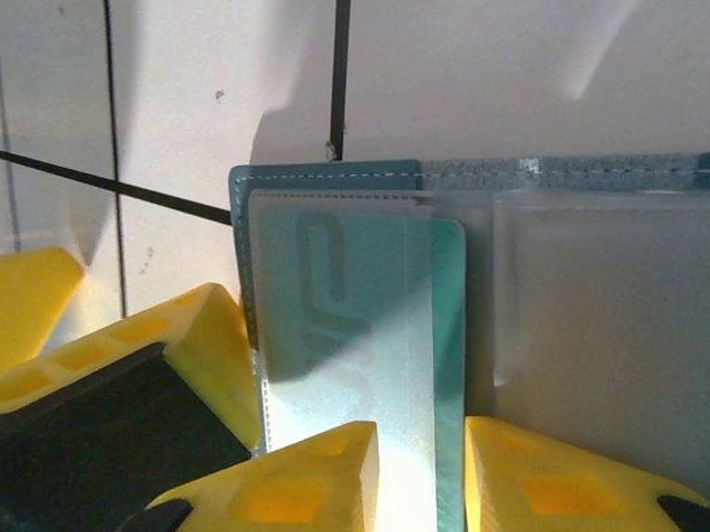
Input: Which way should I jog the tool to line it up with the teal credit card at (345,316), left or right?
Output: left
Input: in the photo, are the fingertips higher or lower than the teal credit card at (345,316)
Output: lower
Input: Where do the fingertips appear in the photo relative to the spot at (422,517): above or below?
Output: above
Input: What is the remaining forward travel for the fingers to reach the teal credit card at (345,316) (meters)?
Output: 0.023
